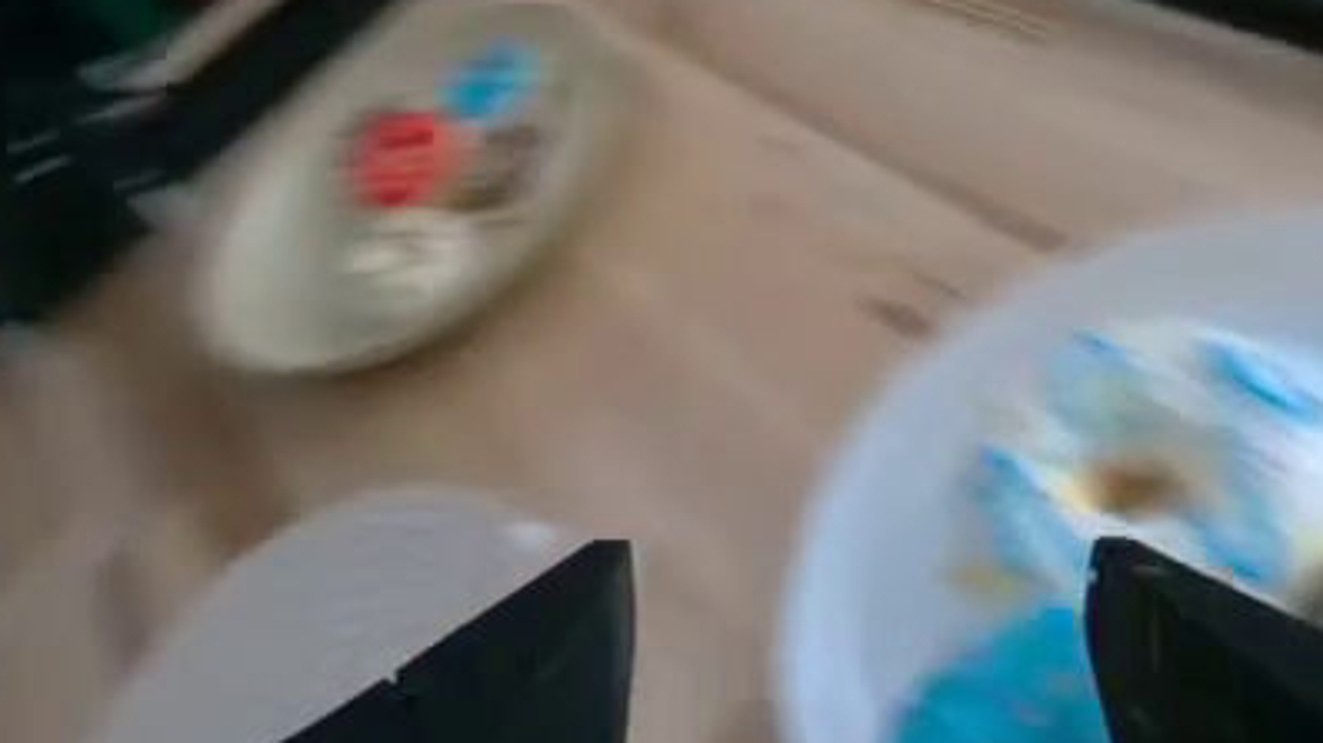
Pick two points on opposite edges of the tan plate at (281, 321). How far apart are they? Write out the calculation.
True size ≈ 20.0 cm
Edge pixels: (227, 361), (586, 27)
Apparent size = sqrt((586 - 227)^2 + (361 - 27)^2) = 490 px
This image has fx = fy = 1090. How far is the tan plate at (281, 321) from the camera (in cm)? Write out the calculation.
Distance = focal length * true size / apparent size = 1090 * 20.0 / 490 = 44.5 cm
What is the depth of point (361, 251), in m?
0.436
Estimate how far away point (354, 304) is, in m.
0.423
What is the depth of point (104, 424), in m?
0.480
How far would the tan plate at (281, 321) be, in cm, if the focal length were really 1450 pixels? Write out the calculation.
Distance = focal length * true size / apparent size = 1450 * 20.0 / 490 = 59.2 cm
